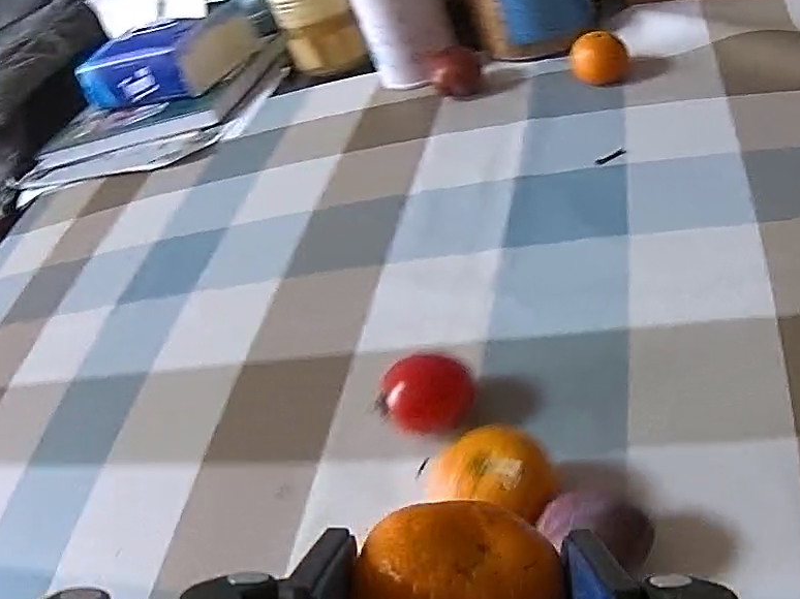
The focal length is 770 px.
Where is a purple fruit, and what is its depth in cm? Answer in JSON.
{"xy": [567, 508], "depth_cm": 23.5}
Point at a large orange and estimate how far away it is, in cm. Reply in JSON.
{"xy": [458, 592], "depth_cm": 12.2}
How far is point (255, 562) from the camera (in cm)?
29.0
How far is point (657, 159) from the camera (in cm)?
40.1
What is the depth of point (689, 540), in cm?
24.7
